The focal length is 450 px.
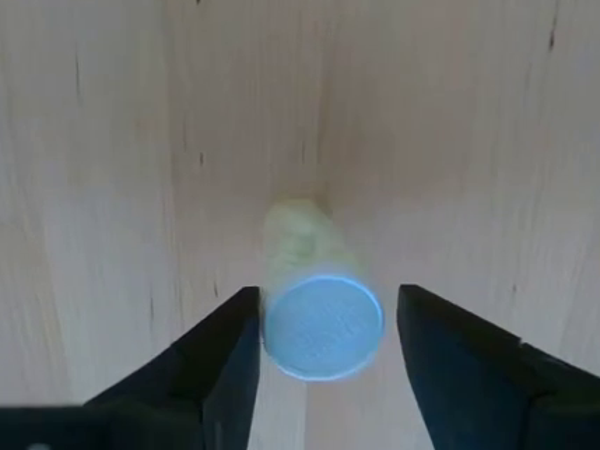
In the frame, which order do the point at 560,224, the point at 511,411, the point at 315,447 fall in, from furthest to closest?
the point at 315,447, the point at 560,224, the point at 511,411

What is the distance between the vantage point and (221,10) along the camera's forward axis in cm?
13.2

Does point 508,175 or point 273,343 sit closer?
point 273,343

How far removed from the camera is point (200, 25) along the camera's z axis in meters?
0.13

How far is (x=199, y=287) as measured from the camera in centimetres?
16.1

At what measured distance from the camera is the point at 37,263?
0.521 feet

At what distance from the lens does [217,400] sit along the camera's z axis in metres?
0.06

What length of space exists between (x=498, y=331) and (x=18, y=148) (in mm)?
151

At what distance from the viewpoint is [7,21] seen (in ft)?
0.44

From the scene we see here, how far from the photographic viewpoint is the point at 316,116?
141 mm

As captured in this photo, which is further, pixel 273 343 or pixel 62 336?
pixel 62 336

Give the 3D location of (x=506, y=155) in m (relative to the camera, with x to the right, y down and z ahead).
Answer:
(0.066, -0.022, 0.145)

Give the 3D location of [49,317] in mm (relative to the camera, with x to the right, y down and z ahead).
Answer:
(-95, 35, 166)

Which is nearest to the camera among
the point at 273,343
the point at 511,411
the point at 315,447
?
the point at 511,411

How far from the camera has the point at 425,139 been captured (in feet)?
0.47

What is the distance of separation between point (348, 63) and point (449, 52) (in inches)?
1.18

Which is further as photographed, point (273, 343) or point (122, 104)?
point (122, 104)

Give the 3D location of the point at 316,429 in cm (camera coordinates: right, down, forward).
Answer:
(0.7, 8.3, 18.1)

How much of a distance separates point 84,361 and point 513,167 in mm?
171

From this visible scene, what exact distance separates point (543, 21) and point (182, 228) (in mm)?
128

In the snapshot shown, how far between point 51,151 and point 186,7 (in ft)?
0.21

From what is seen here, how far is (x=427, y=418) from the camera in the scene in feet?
0.30
